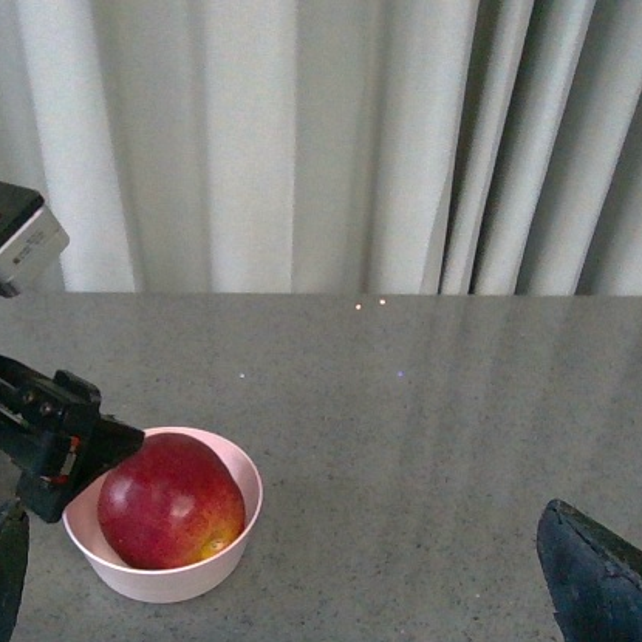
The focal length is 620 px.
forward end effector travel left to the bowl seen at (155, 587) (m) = 0.168
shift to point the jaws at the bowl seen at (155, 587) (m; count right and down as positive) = [-0.052, 0.208]
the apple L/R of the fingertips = left
